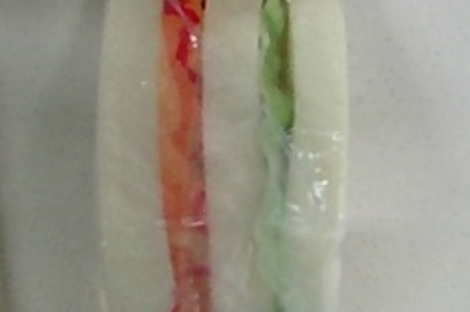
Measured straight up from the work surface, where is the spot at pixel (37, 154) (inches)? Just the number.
0.0
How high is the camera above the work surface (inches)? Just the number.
7.1
